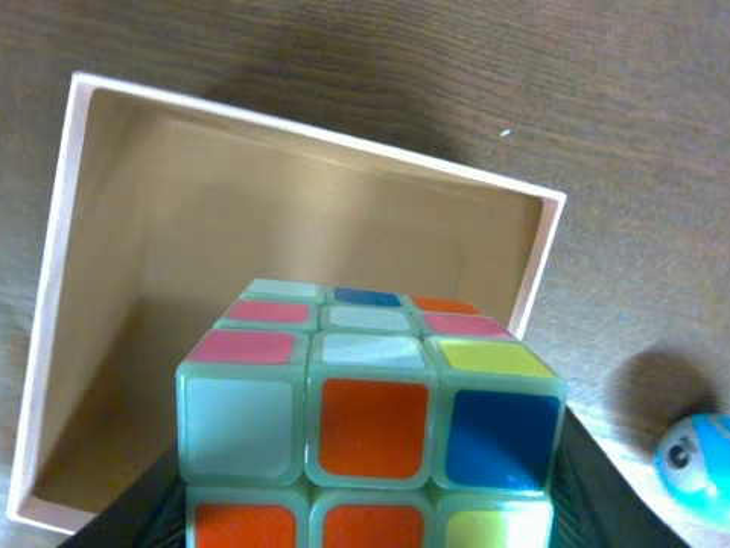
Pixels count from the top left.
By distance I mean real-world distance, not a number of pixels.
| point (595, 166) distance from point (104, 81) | 10.0 inches |
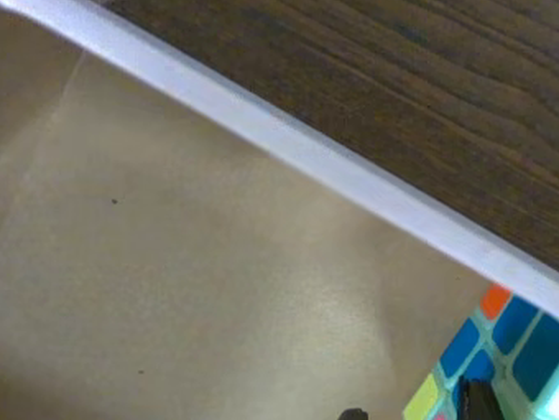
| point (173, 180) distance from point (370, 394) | 3.3 inches |
